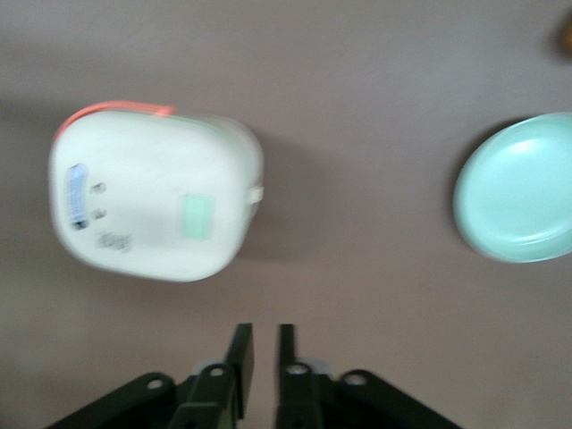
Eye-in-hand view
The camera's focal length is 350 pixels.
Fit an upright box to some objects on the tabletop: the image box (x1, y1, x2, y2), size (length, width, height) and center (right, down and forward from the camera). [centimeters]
white plastic container: [49, 101, 263, 282]; [19.0, 16.5, 18.1]; [-12.5, -4.0, 41.1] cm

